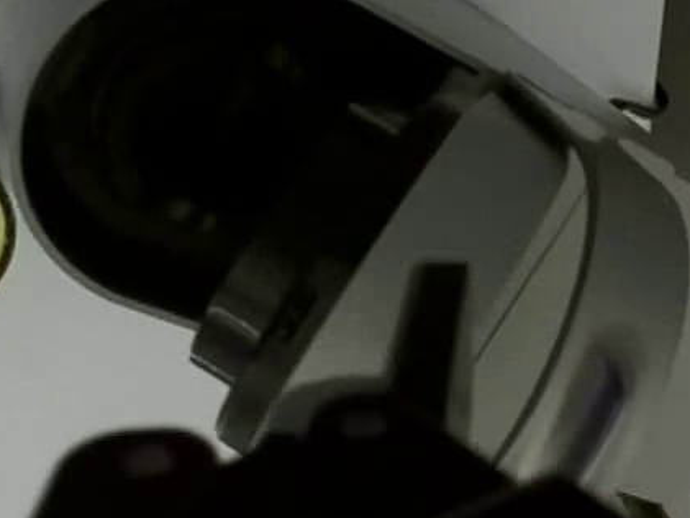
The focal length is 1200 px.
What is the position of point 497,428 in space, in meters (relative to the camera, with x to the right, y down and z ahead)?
(0.031, 0.034, 0.241)

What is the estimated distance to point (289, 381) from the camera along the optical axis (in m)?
0.25

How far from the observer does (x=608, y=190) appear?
253 mm

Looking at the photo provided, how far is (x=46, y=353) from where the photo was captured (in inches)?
26.59

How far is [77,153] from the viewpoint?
33.9cm

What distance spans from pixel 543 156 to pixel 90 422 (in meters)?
0.49

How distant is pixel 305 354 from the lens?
0.800 feet

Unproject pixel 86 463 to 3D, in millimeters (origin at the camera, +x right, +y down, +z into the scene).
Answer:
(-22, 18, 115)

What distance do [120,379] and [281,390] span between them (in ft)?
1.51

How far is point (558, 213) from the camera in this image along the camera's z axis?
0.828 ft

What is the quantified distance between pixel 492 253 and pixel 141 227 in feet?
0.45

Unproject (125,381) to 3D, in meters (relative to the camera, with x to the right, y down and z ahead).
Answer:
(-0.115, 0.065, 0.698)

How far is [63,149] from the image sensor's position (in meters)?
0.34

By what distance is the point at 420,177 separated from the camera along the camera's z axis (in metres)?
0.25

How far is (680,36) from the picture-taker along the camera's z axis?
3.351 feet
